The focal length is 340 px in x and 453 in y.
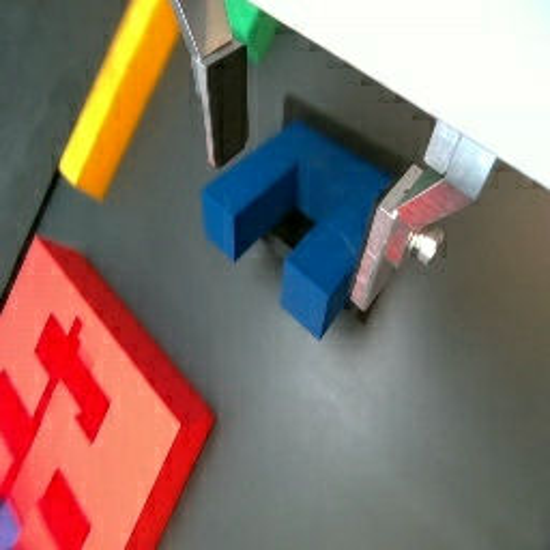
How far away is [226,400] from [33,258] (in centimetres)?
22.7

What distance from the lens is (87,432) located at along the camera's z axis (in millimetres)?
284

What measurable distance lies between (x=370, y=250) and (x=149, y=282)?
10.92 inches

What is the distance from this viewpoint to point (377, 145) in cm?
23.7

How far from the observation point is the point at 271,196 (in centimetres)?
23.1

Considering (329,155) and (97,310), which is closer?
(329,155)

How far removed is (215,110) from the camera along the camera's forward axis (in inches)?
5.97

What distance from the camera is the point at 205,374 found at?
30.4 centimetres

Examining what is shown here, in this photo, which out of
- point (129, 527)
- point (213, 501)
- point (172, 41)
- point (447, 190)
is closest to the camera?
point (447, 190)

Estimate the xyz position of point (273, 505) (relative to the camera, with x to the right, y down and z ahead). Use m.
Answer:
(0.004, 0.135, 0.264)

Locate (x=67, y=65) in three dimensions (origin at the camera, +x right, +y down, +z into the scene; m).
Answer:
(-0.243, -0.192, 0.402)

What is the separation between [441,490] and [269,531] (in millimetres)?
129

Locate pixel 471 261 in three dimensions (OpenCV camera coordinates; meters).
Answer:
(0.143, -0.009, 0.236)

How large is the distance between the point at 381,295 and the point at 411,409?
65mm

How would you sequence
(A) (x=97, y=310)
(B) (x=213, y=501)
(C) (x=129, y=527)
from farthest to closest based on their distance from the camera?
1. (A) (x=97, y=310)
2. (B) (x=213, y=501)
3. (C) (x=129, y=527)

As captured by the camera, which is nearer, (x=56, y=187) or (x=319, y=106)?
(x=319, y=106)

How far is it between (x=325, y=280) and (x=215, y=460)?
176 mm

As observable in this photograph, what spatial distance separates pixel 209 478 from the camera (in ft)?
0.946

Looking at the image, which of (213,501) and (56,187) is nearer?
(213,501)

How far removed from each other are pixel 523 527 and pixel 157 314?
0.309m

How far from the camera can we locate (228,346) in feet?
0.983

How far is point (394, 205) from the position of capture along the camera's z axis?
0.105 meters

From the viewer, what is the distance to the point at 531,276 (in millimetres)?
221
